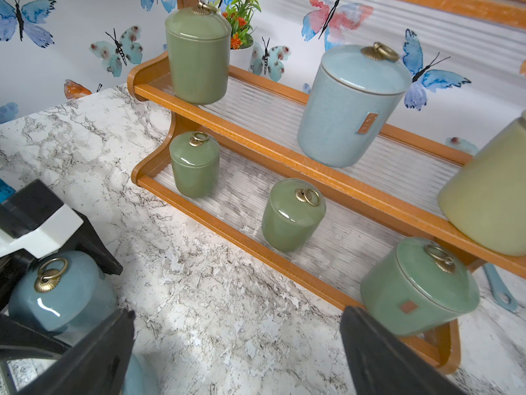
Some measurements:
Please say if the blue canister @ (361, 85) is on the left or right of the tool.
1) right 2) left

1)

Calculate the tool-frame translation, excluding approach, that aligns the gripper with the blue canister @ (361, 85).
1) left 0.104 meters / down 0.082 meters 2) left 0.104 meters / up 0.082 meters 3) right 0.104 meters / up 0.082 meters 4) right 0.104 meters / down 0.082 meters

3)

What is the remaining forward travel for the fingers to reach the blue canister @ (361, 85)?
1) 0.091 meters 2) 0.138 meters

2)

